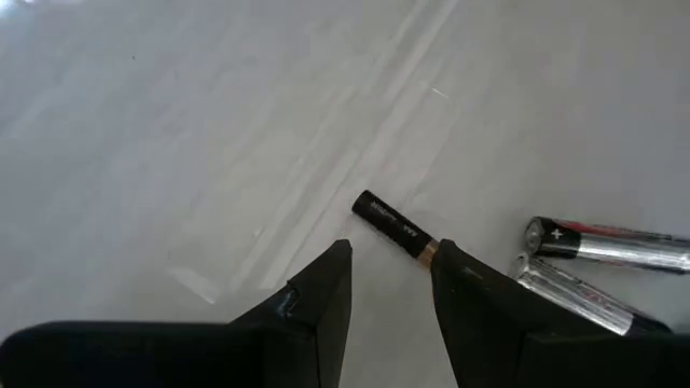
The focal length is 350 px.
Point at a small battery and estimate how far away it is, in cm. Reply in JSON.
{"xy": [559, 238], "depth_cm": 11.6}
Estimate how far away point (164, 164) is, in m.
0.144
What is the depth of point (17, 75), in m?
0.158
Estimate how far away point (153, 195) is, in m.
0.141
